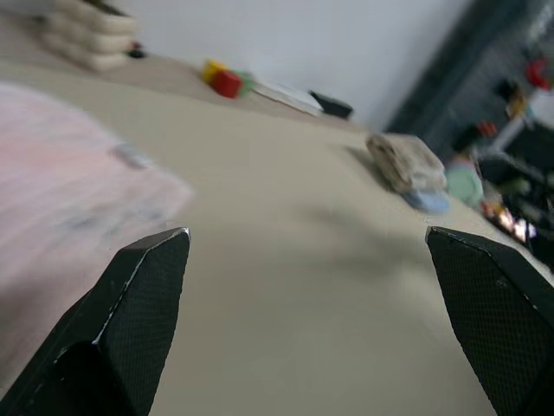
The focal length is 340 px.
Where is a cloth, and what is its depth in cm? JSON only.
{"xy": [407, 162], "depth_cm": 66.1}
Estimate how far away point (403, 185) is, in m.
0.643
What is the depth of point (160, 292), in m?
0.079
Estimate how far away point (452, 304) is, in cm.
8.8
